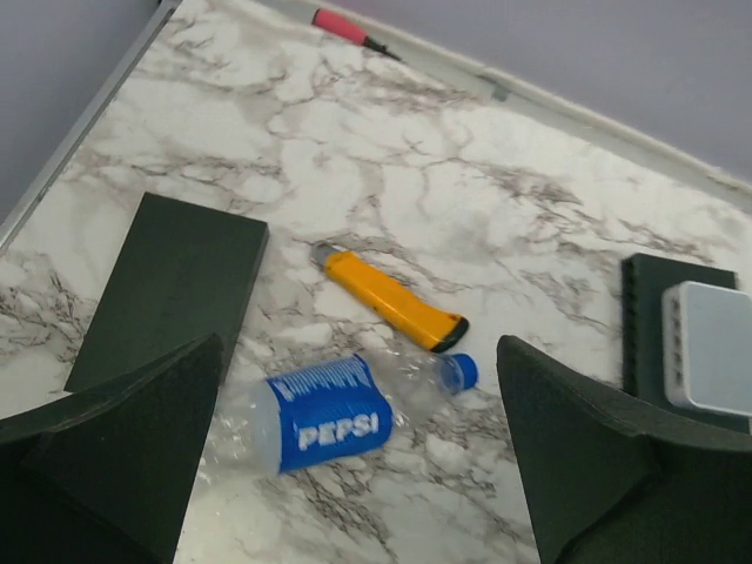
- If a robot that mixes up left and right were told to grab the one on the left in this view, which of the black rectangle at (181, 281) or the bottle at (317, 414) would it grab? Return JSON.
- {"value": "the bottle"}
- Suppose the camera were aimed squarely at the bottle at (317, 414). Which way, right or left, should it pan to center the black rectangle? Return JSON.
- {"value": "left"}
